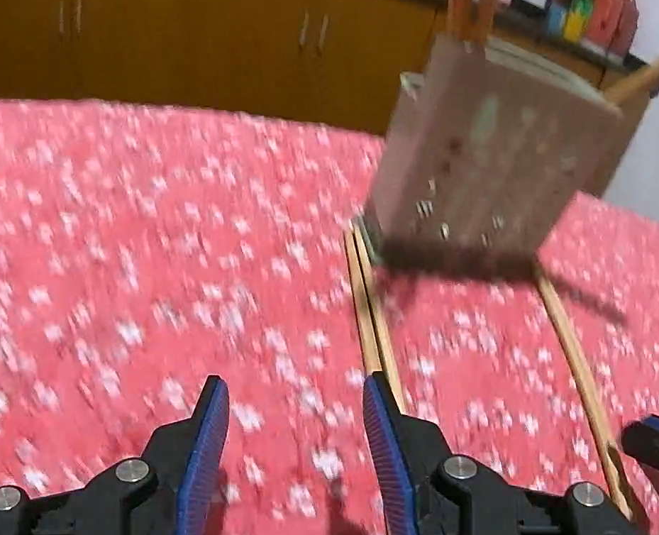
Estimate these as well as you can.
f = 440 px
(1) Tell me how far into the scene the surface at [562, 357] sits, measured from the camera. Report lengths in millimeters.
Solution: 250
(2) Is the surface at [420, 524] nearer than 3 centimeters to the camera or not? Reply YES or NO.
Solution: NO.
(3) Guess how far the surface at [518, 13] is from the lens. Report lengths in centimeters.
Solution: 170.4
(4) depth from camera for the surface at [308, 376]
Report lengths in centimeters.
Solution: 19.8
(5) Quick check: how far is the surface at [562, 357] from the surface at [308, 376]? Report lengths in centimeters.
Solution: 17.0
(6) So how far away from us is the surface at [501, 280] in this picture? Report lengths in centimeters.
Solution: 29.4
